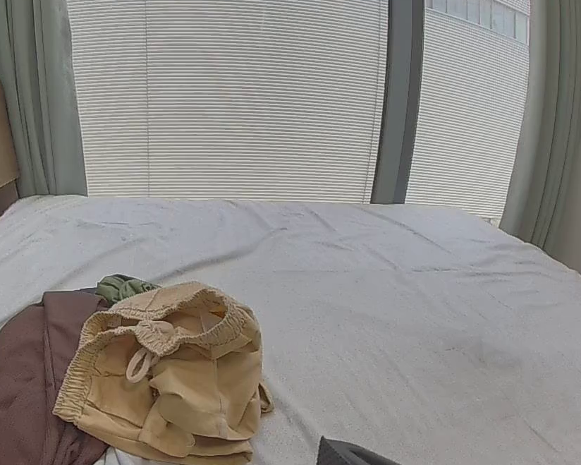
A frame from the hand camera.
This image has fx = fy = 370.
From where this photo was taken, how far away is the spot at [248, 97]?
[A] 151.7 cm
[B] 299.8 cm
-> [A]
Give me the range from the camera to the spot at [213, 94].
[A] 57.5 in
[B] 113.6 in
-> [A]
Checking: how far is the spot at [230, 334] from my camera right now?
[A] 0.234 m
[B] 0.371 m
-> [B]
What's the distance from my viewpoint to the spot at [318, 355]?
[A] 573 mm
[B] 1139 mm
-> [A]
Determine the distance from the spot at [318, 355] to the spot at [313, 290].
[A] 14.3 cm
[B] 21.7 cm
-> [B]
